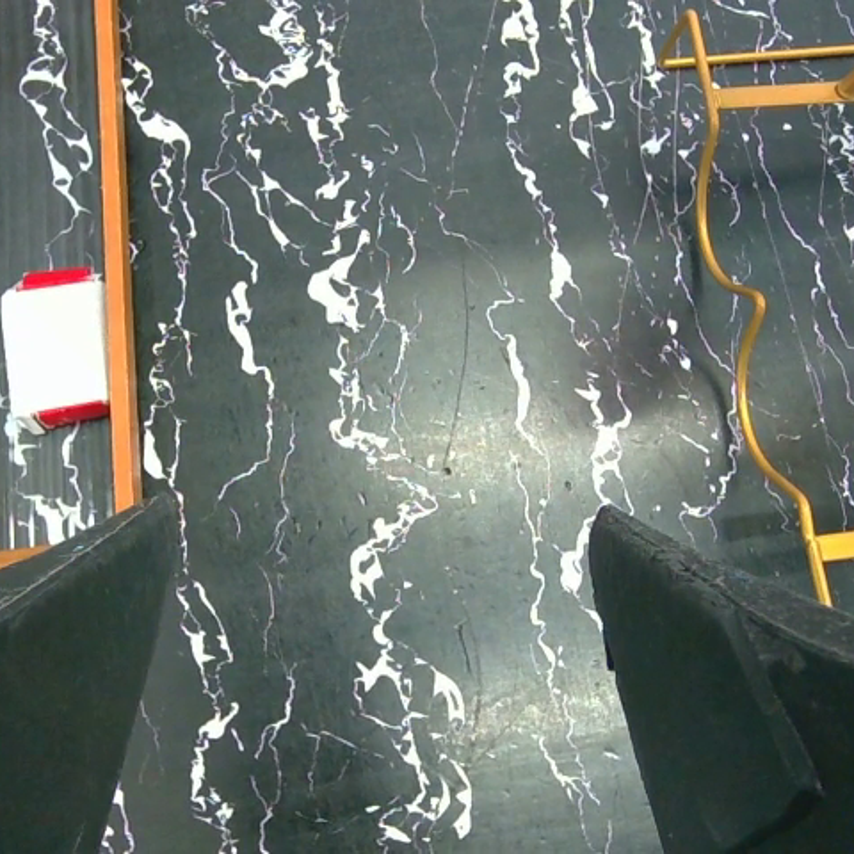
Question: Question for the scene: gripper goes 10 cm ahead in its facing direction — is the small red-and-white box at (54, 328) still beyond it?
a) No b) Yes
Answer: b) Yes

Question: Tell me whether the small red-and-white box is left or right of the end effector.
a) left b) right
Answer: a) left

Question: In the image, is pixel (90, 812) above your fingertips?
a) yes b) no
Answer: b) no

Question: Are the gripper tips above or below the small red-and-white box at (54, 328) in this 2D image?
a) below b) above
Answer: a) below

